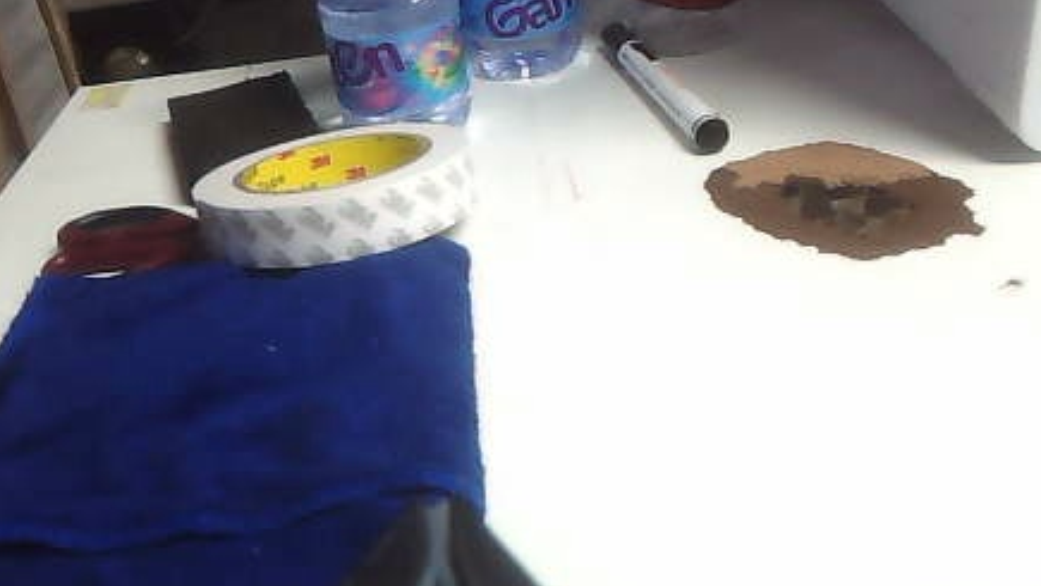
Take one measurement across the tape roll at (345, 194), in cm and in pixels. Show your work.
True span ≈ 10.9 cm
Opposite edges: (203, 223), (470, 169)
Apparent span = √((470 - 203)² + (223 - 169)²) = 272 px
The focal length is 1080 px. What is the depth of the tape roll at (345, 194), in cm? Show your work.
Distance from the camera = focal length × true span / apparent span = 1080 × 10.9 / 272 = 43.3 cm
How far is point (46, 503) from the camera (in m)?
0.322
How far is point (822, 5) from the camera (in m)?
0.599
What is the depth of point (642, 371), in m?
0.366
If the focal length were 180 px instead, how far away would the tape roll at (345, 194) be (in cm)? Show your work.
Distance from the camera = focal length × true span / apparent span = 180 × 10.9 / 272 = 7.2 cm
